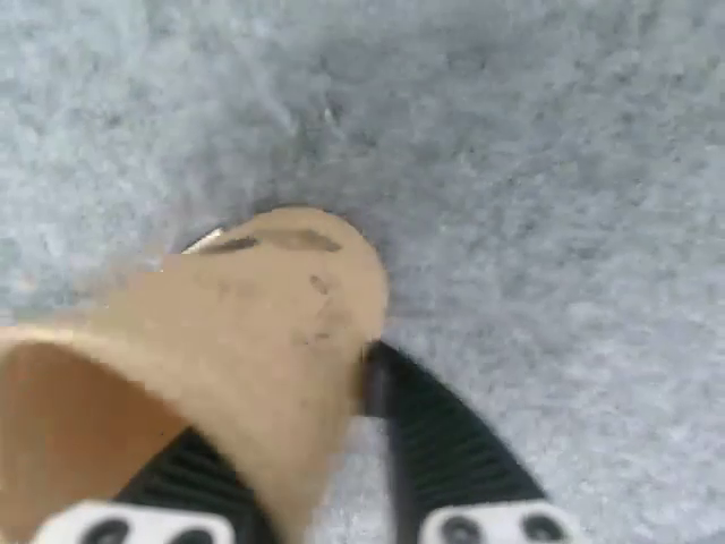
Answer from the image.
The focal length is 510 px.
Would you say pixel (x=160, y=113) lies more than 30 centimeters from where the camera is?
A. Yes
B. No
B.
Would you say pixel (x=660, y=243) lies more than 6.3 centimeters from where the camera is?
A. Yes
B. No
A.
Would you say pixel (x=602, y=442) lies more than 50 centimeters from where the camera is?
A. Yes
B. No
B.
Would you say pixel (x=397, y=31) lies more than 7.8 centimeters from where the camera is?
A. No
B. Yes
B.
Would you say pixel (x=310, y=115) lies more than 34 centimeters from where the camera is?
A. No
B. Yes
A.
